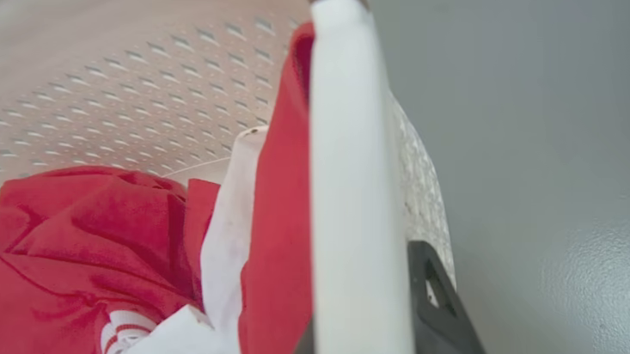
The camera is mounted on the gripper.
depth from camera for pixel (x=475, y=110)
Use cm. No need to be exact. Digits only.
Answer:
23
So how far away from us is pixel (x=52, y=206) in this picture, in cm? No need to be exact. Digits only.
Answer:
23
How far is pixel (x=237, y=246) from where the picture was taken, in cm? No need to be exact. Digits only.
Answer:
18
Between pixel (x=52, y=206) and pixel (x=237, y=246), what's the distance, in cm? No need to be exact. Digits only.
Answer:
11
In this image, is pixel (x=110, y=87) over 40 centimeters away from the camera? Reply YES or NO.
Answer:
NO
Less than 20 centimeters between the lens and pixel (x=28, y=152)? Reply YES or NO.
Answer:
NO
